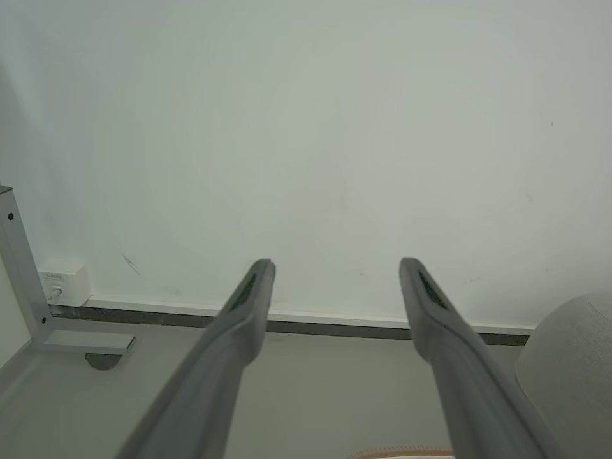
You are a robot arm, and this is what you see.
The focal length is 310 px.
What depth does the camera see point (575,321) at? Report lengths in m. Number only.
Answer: 0.49
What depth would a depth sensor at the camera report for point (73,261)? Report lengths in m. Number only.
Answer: 0.73
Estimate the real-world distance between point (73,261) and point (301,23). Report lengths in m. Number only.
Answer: 0.70
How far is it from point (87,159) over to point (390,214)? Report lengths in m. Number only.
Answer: 0.63
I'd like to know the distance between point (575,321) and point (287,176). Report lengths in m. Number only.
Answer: 0.60
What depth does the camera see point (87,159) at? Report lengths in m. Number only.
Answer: 0.64
